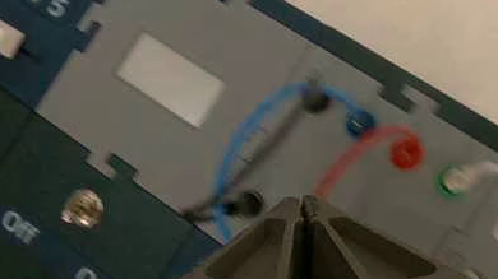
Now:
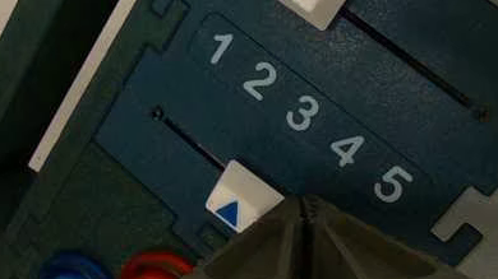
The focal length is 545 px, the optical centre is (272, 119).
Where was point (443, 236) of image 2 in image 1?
[84, 29]
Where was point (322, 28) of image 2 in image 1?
out of view
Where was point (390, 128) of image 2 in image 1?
out of view
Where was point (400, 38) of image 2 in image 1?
out of view
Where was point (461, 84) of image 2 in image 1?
out of view
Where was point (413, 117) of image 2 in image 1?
out of view
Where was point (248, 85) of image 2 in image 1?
out of view
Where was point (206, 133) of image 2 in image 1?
out of view
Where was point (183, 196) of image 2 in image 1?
out of view
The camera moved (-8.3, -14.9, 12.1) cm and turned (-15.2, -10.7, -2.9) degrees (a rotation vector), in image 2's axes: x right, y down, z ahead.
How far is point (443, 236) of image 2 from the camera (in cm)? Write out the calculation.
Same point in image 1: (84, 29)
Lens distortion: small
Without the rotation = (84, 29) rotated by (15.2, 10.7, 2.9) degrees = (190, -130)
Parallax in y = -130 − 236 = -366 px
Pixels from centre = -130 − 119 = -249 px
Depth = (focal length × move down − pixels from centre × move ahead) / parallax = (545 × (-14.9) − (-249) × 12.1) / (-366) = (-8120.5 − (-3012.9)) / (-366) = -5107.6 / (-366) = 14.0 cm
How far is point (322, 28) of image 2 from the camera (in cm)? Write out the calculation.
Same point in image 1: out of view, so can't triangulate
Estimated depth ≈ 13.7 cm
